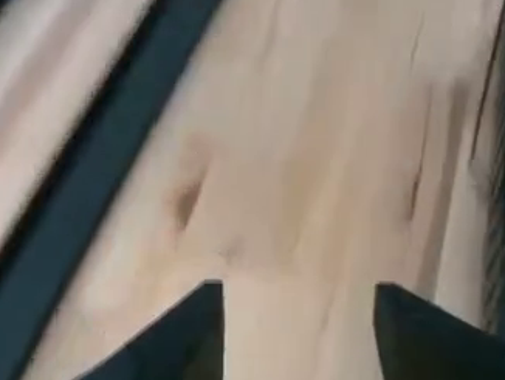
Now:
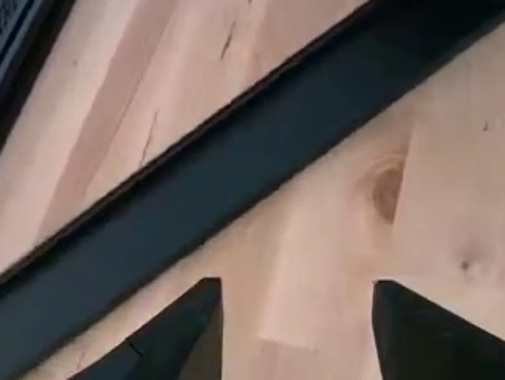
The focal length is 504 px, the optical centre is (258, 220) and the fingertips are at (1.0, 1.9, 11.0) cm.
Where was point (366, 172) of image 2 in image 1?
[172, 191]
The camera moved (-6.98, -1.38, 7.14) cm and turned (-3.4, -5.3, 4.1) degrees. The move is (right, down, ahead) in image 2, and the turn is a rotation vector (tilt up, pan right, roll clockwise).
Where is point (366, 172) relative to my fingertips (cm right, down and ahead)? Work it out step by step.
Same point in image 1: (172, 191)
Lens distortion: small
Corrected for the turn = (172, 191) rotated by (3.4, 5.3, -4.1) degrees = (216, 166)
Shift in x = 216 − 366 = -150 px
Pixels from centre = 216 − 258 = -42 px
Depth = (focal length × move right − pixels from centre × move ahead) / shift = (504 × (-6.98) − (-42) × 7.14) / (-150) = (-3517.92 − (-299.88)) / (-150) = -3218.04 / (-150) = 21.5 cm
Right of the camera = (x − centre x) × depth / focal length = (366 − 258) × 21.5 / 504 = 4.6 cm
Down from the camera = (y − centre y) × depth / focal length = (172 − 220) × 21.5 / 504 = -2.0 cm
Offset = (right, down, depth) − fingertips = (4.6, -2.0, 21.5) − (1.0, 1.9, 11.0) = (3.6, -3.9, 10.5) cm
Would the fingertips close on that exact spot? no
